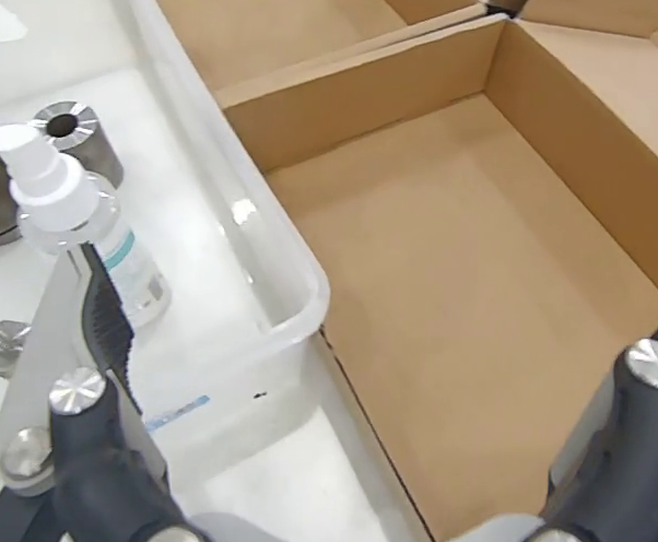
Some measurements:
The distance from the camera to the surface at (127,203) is 13.6 inches.
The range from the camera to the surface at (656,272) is 12.1 inches.
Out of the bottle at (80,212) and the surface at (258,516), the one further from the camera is the surface at (258,516).
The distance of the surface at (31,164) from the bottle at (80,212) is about 1.1 inches.
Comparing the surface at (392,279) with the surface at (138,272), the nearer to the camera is the surface at (138,272).
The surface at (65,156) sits 8.4 inches from the camera.
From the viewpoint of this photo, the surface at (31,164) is 7.7 inches away.
